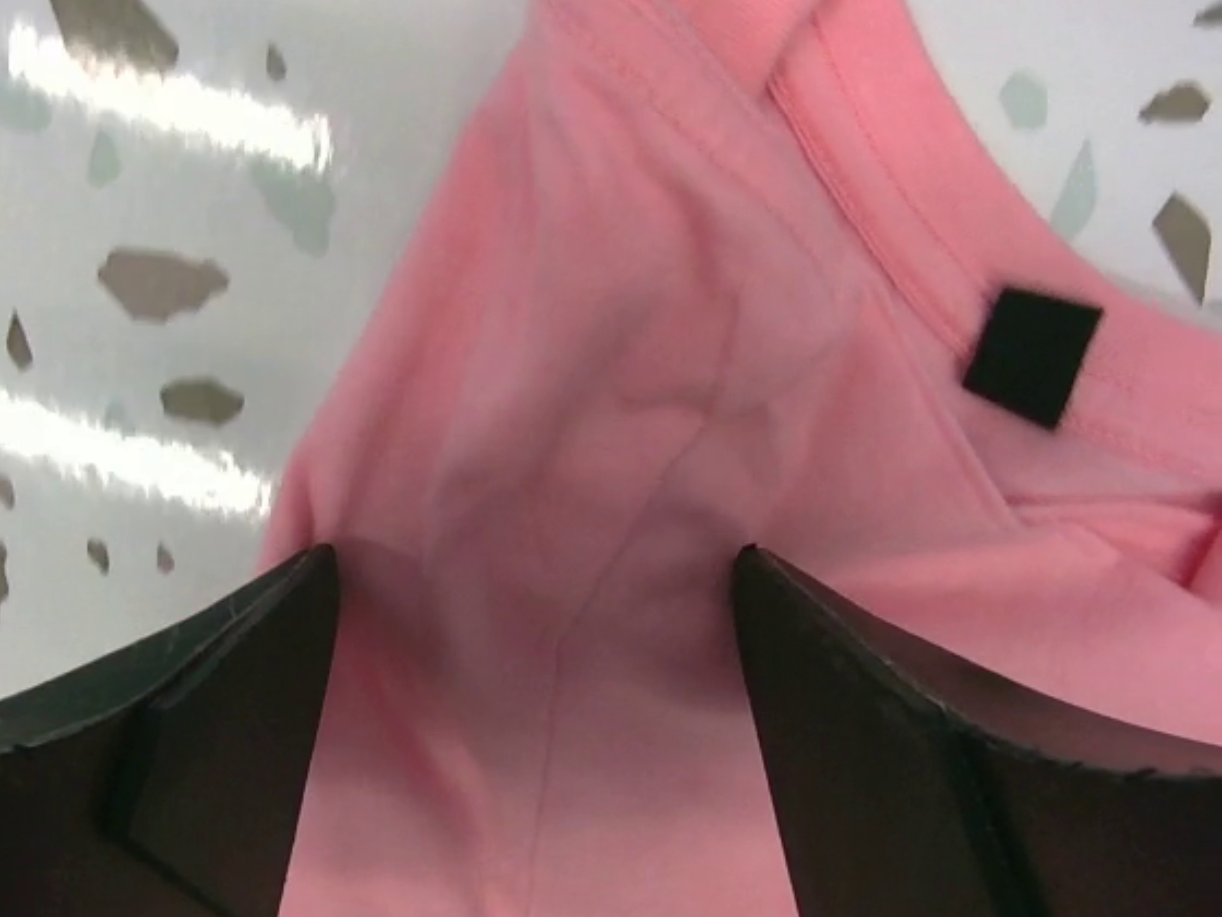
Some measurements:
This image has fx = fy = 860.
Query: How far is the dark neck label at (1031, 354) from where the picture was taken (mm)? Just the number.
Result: 138
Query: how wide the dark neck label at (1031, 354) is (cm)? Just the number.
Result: 1.8
